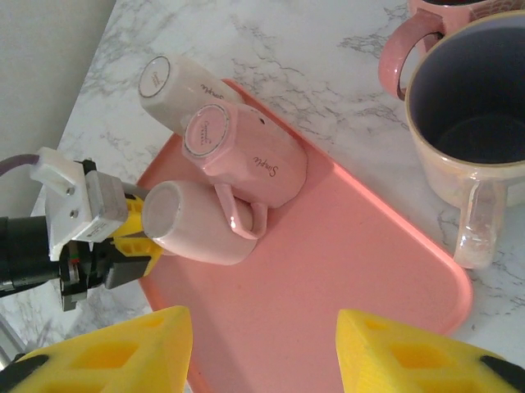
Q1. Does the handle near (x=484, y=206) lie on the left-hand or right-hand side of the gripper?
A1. Easy: right.

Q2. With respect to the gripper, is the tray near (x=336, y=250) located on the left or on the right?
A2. The tray near (x=336, y=250)? right.

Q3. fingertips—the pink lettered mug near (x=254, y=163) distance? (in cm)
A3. approx 19.1 cm

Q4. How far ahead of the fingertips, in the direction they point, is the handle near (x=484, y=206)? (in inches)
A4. Roughly 3.2 in ahead of the tips.

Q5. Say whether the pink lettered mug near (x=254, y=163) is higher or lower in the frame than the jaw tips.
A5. The pink lettered mug near (x=254, y=163) is higher in the frame.

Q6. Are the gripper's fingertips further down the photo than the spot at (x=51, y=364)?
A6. No.

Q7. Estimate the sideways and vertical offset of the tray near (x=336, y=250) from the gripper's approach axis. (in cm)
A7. It's 6.6 cm to the right and 9.5 cm down.

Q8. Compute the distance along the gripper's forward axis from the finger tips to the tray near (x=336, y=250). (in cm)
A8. Approx. 18.3 cm.

